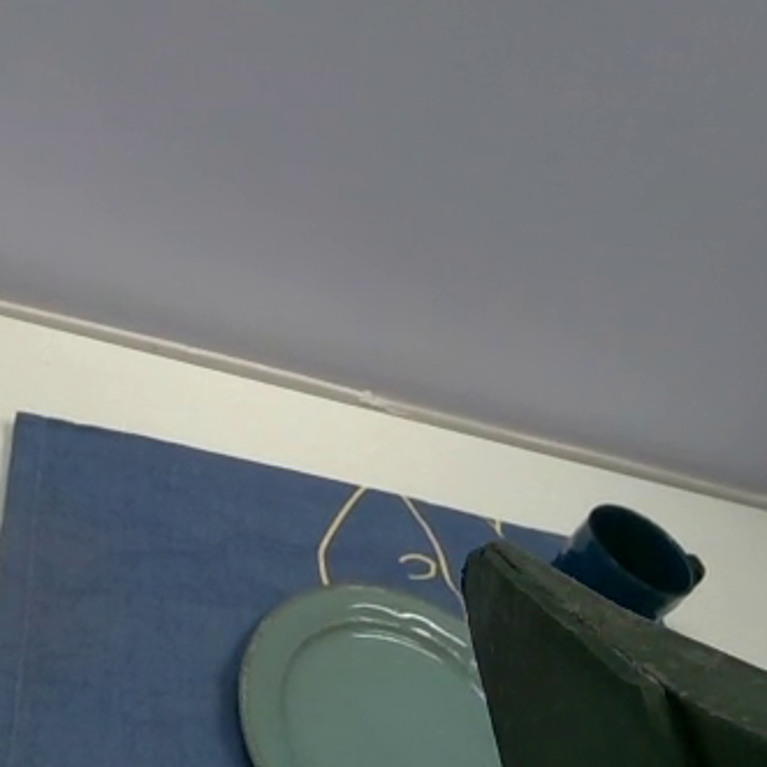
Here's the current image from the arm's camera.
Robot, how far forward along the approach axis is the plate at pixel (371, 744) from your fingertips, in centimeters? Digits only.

12.2

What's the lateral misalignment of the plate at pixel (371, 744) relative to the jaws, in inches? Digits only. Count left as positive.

-3.0

